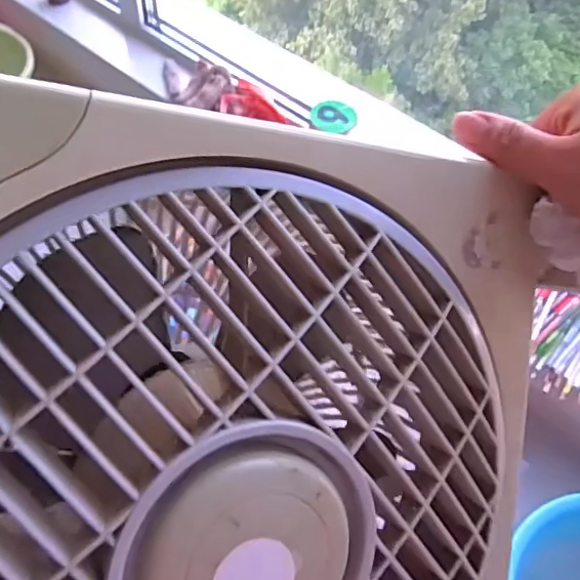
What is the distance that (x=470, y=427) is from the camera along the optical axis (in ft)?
0.88

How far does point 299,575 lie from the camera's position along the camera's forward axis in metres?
0.21

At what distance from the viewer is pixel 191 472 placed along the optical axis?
197mm

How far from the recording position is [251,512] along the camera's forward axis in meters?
0.20

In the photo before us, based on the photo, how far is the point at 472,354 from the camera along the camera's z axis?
0.27m

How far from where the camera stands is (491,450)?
0.929ft

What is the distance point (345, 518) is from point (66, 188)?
158 millimetres

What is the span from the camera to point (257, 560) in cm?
20.4

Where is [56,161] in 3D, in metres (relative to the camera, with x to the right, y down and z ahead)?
(-0.077, -0.042, 0.182)

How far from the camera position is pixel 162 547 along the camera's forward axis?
194 mm

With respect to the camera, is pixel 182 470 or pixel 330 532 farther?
pixel 330 532

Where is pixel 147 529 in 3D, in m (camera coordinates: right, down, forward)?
(-0.047, 0.077, 0.192)

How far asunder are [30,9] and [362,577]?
1.65m

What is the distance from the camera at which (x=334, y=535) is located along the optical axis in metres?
0.22

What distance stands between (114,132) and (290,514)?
14.7 centimetres

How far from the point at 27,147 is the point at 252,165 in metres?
0.08

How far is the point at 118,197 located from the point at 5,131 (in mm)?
41

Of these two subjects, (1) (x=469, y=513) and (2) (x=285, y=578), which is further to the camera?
(1) (x=469, y=513)

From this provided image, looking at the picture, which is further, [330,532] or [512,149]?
[512,149]

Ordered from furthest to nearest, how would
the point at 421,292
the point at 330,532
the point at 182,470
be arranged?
the point at 421,292, the point at 330,532, the point at 182,470

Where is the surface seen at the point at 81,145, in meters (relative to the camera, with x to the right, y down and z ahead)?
(-0.070, -0.049, 0.186)

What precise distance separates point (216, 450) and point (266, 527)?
0.03 meters

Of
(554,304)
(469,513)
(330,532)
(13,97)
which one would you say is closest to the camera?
(13,97)
